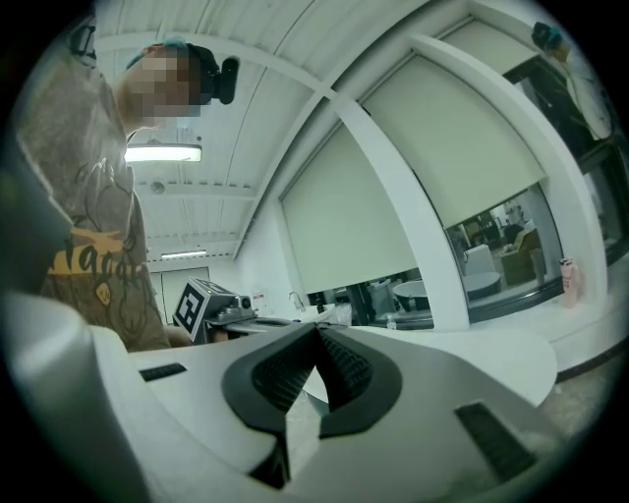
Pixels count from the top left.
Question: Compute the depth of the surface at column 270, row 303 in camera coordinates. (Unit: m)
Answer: around 2.58 metres

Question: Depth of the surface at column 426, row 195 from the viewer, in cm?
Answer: around 81 centimetres

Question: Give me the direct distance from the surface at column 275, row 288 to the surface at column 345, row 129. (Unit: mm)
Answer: around 2357 millimetres

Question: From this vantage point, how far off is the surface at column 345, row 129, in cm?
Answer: around 123 centimetres

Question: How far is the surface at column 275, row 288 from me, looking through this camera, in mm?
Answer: around 2346 millimetres

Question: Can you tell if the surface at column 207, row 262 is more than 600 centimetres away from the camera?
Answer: no

